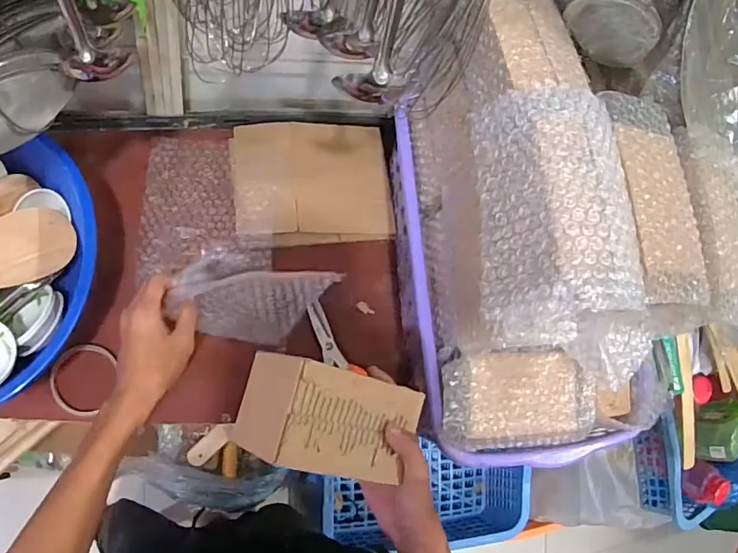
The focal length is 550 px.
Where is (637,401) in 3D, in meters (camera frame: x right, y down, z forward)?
(0.333, 0.145, 0.588)

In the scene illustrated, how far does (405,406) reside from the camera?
1.481 ft

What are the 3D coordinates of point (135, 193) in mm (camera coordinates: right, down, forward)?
(-290, -106, 632)

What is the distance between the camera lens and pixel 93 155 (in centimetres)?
60.8

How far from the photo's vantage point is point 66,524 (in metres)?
0.353

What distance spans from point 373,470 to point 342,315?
0.267 m

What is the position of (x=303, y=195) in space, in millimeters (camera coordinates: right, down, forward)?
(-81, -101, 678)

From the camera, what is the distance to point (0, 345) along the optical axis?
1.581ft

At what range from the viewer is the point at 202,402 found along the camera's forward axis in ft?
1.908

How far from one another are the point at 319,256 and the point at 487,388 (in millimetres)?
282

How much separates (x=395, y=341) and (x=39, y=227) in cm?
43.8

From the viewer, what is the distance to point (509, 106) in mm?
404

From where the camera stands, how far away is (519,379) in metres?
0.517

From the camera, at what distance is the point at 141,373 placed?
0.444 m

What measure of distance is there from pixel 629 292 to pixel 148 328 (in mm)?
400

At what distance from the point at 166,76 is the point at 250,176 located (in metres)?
0.166

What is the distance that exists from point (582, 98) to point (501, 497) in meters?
0.830

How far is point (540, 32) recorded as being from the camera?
42.6 cm
